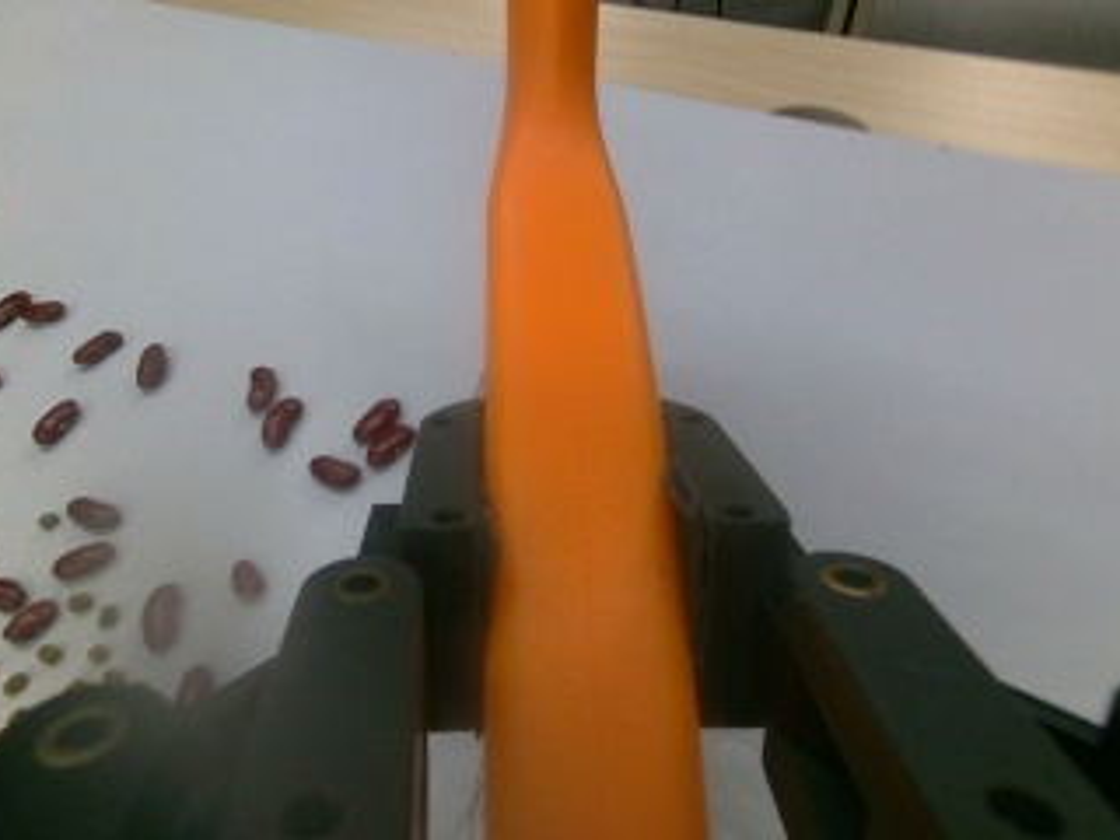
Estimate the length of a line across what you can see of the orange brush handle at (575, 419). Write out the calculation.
Physical size ≈ 2.0 cm
Edge pixels: (488, 423), (660, 417)
Size in pixels = √((660 - 488)² + (423 - 417)²) = 172 px
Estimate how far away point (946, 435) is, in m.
0.192
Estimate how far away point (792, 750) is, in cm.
7.0
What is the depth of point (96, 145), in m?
0.318
